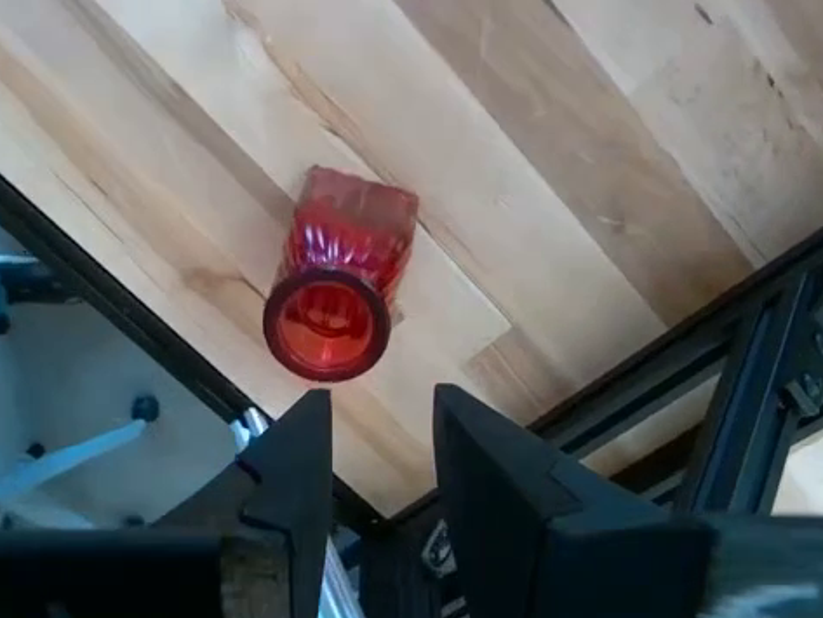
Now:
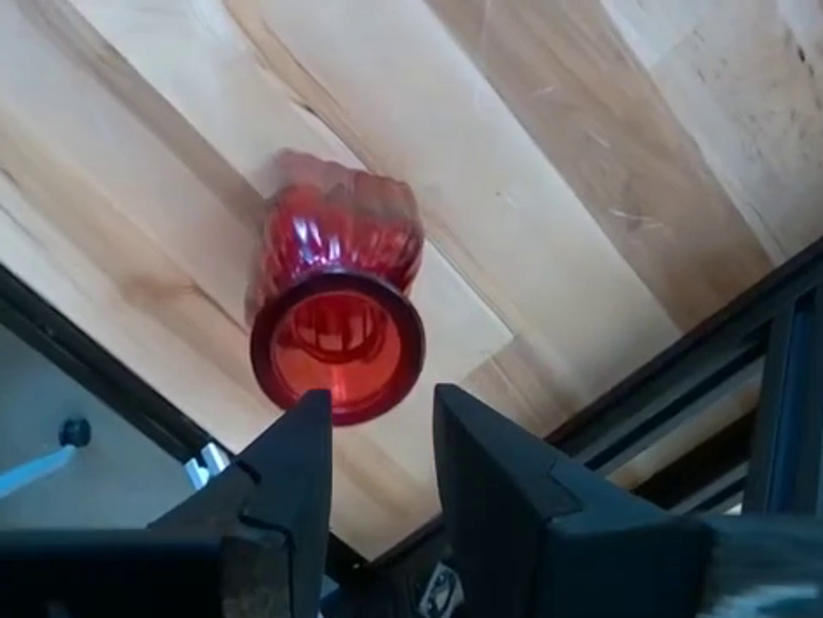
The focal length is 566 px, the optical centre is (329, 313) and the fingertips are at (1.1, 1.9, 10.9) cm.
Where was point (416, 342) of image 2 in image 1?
[384, 323]
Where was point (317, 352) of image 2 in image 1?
[319, 328]
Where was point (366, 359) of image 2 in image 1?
[354, 335]
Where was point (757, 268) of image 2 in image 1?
[738, 272]
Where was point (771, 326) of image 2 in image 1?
[739, 323]
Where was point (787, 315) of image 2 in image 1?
[754, 314]
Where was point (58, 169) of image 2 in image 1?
[136, 182]
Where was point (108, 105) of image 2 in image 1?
[175, 131]
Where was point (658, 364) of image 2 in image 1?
[644, 354]
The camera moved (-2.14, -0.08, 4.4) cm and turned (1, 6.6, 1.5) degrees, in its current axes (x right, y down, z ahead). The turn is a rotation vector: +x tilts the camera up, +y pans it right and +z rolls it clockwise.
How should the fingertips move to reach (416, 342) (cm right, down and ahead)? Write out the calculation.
Same point in image 1: (384, 323)
Lens distortion: small
Without the rotation = (384, 323) rotated by (-1, -6.6, -1.5) degrees = (319, 332)
Parallax in x = 319 - 416 = -97 px
Pixels from centre = 319 - 329 = -10 px
Depth = (focal length · move right - pixels from centre · move ahead) / parallax = (566 · (-2.14) - (-10) · 4.4) / (-97) = (-1211.24 - (-44)) / (-97) = -1167.24 / (-97) = 12.0 cm
Right of the camera = (x - centre x) · depth / focal length = (416 - 329) · 12.0 / 566 = 1.8 cm
Down from the camera = (y - centre y) · depth / focal length = (342 - 313) · 12.0 / 566 = 0.6 cm
Offset = (right, down, depth) - fingertips = (1.8, 0.6, 12.0) - (1.1, 1.9, 10.9) = (0.7, -1.3, 1.1) cm
Between the fingers? no
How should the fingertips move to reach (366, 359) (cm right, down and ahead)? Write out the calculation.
Same point in image 1: (354, 335)
Lens distortion: small
Without the rotation = (354, 335) rotated by (-1, -6.6, -1.5) degrees = (289, 345)
Parallax in x = 289 - 366 = -77 px
Pixels from centre = 289 - 329 = -40 px
Depth = (focal length · move right - pixels from centre · move ahead) / parallax = (566 · (-2.14) - (-40) · 4.4) / (-77) = (-1211.24 - (-176)) / (-77) = -1035.24 / (-77) = 13.4 cm
Right of the camera = (x - centre x) · depth / focal length = (366 - 329) · 13.4 / 566 = 0.9 cm
Down from the camera = (y - centre y) · depth / focal length = (359 - 313) · 13.4 / 566 = 1.1 cm
Offset = (right, down, depth) - fingertips = (0.9, 1.1, 13.4) - (1.1, 1.9, 10.9) = (-0.2, -0.8, 2.5) cm
Between the fingers? no
